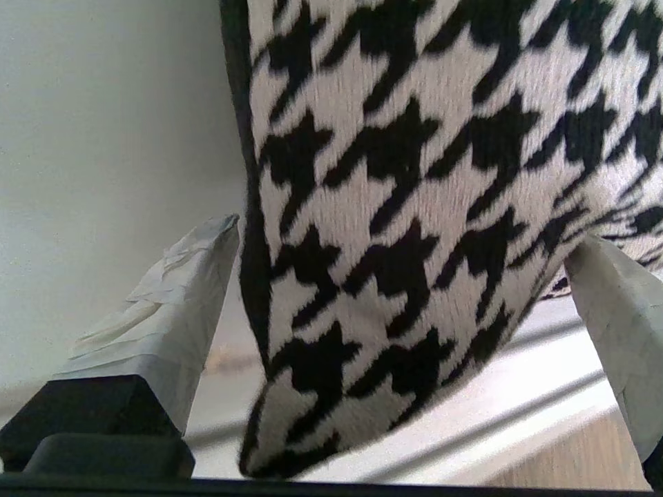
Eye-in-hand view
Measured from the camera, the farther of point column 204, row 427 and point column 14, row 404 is point column 204, row 427.
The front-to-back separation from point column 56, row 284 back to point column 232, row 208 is 3 cm.
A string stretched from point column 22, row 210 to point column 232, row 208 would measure 7 cm.
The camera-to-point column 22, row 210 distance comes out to 15 cm.
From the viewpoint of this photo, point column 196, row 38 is 17 cm away.
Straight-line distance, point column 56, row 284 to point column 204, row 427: 7 cm.
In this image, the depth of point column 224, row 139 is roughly 18 cm.
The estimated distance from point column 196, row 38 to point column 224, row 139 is 4 cm.
